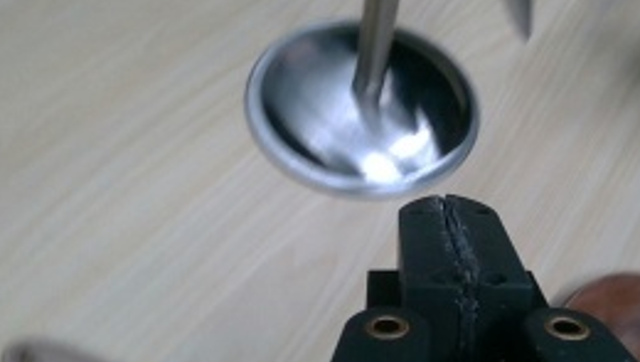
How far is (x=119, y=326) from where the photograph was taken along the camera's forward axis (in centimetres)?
26.2

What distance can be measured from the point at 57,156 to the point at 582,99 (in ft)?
1.08

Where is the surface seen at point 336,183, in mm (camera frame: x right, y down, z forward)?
(10, 2, 305)

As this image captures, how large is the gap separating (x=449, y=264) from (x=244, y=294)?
7.93 inches

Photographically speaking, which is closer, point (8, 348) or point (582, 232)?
point (8, 348)

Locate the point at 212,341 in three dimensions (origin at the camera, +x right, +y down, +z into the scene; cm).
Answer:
(-4.9, 7.6, 25.8)

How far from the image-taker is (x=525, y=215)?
0.988 ft

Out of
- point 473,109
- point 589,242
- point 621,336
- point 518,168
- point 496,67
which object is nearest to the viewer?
point 621,336

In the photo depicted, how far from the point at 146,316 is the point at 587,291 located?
0.719 feet

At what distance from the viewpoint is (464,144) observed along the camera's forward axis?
32.6 centimetres

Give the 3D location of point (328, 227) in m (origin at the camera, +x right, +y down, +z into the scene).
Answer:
(0.006, 0.026, 0.294)

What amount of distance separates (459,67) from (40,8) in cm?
27.9

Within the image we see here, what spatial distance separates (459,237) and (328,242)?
199 millimetres

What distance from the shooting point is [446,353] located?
0.253ft

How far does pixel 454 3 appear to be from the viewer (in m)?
0.41

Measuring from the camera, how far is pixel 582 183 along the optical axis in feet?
1.03

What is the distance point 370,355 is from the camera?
0.06m

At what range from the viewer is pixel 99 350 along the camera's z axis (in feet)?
0.84

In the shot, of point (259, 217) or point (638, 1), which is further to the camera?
point (638, 1)

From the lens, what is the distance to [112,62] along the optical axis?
357mm

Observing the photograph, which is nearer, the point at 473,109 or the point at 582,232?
the point at 582,232

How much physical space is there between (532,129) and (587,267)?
10.1 centimetres

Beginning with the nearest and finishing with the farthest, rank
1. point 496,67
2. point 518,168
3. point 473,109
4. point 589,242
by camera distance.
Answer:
point 589,242 → point 518,168 → point 473,109 → point 496,67
